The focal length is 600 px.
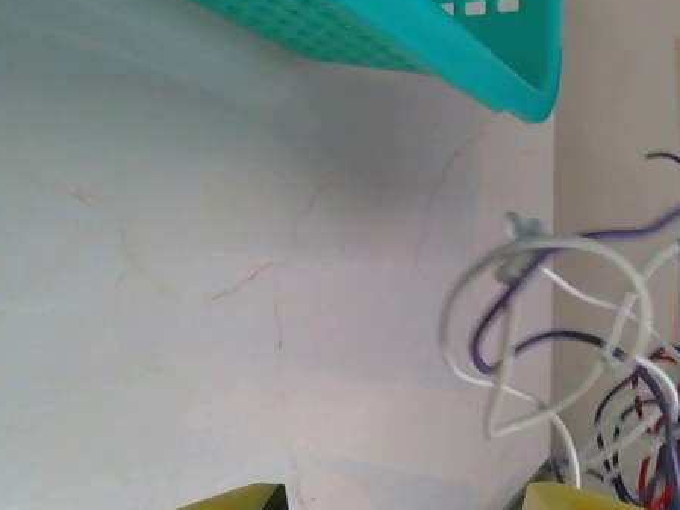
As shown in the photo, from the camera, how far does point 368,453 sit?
0.321 metres

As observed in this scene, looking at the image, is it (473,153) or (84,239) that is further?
(473,153)

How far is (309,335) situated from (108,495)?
0.112 meters

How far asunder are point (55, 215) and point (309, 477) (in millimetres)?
166

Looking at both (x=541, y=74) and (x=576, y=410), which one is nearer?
(x=541, y=74)

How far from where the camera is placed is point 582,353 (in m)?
0.669

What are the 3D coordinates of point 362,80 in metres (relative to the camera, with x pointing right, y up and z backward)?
(0.012, 0.090, -0.314)

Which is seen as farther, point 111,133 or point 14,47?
point 111,133

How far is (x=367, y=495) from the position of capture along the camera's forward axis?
32.0cm

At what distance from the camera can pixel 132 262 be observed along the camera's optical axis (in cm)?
20.1

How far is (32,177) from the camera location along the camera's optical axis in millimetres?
176

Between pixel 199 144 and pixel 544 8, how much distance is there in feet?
0.482

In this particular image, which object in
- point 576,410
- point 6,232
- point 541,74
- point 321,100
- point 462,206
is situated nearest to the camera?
point 6,232

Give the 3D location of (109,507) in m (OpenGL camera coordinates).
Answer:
(-0.074, -0.081, -0.193)

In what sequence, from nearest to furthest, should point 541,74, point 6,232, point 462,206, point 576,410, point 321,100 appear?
point 6,232
point 541,74
point 321,100
point 462,206
point 576,410

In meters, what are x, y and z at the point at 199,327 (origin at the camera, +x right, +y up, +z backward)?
(-0.052, -0.027, -0.224)

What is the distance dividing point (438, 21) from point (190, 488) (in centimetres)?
17.9

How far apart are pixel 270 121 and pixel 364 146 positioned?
0.239 feet

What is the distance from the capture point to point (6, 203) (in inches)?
6.69

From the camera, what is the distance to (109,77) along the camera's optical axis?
7.69 inches

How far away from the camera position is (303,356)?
0.275 meters

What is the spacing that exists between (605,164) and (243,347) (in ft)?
1.810

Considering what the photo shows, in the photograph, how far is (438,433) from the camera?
392 millimetres
